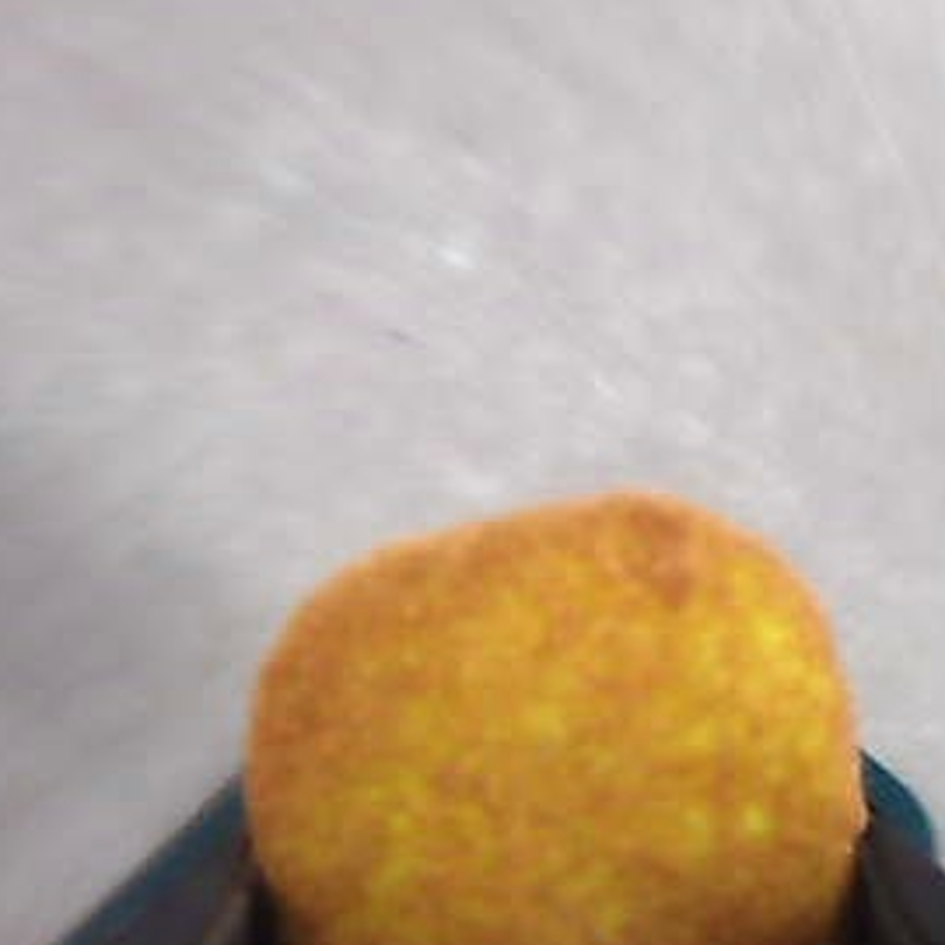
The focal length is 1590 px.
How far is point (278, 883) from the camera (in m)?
0.110
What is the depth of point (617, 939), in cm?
10.2
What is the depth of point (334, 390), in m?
0.510
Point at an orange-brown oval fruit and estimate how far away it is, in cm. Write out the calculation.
Position in the image: (558, 810)
Opposite edges: (281, 913), (845, 913)
Size in the image = 845 - 281 = 564 px
Actual size ≈ 3.9 cm
Depth = focal length × actual size / size in the image = 1590 × 3.9 / 564 = 11.0 cm
